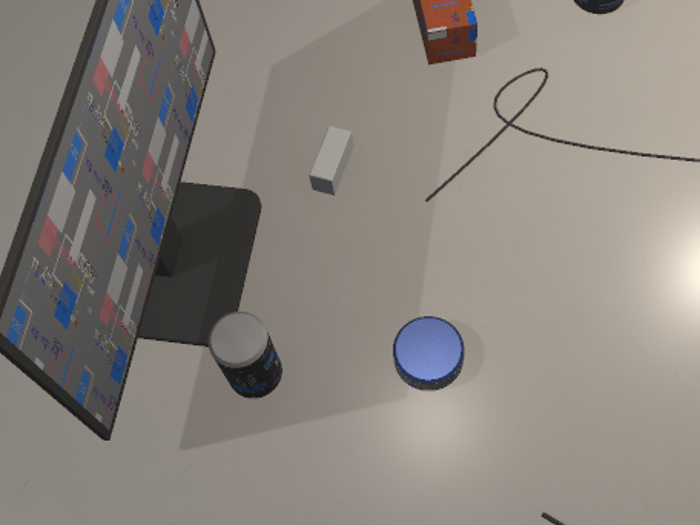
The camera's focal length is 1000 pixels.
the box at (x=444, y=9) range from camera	1.34m.
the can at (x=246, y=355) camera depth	1.10m.
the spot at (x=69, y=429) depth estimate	1.21m.
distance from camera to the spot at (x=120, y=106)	1.01m.
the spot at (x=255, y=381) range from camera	1.15m.
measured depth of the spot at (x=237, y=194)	1.31m.
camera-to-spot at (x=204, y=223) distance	1.30m.
